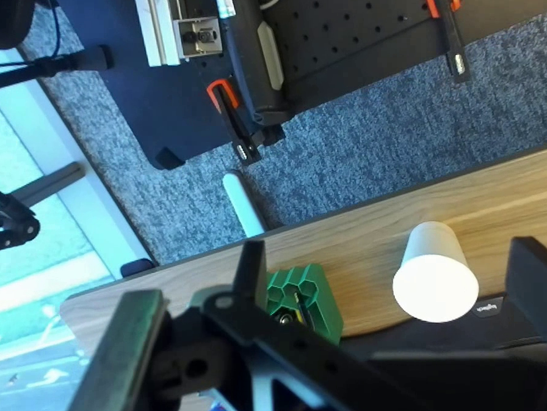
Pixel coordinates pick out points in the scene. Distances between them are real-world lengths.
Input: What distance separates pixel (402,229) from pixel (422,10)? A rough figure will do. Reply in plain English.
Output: distance from pixel (402,229) to pixel (422,10) is roughly 27 cm
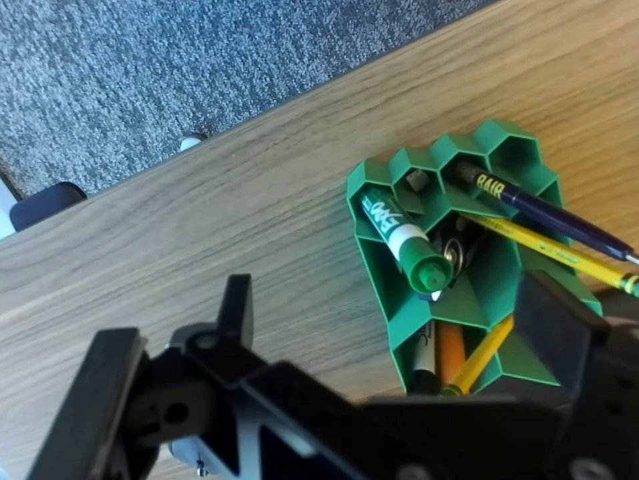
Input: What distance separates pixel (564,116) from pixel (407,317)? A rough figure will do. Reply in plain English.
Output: distance from pixel (564,116) to pixel (407,317) is roughly 15 cm
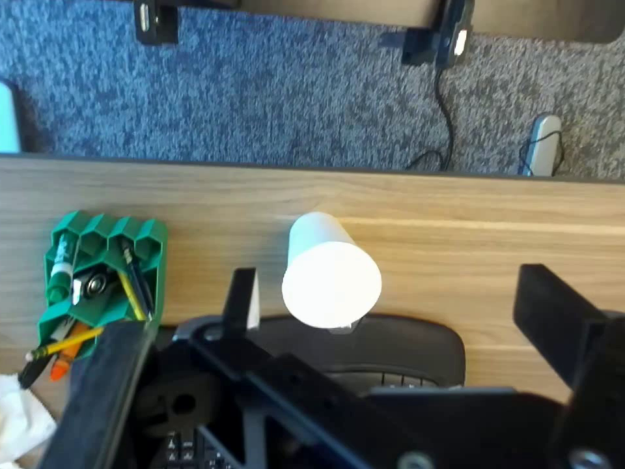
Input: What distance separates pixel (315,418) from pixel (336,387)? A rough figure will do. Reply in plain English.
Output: distance from pixel (315,418) to pixel (336,387) is roughly 1 cm
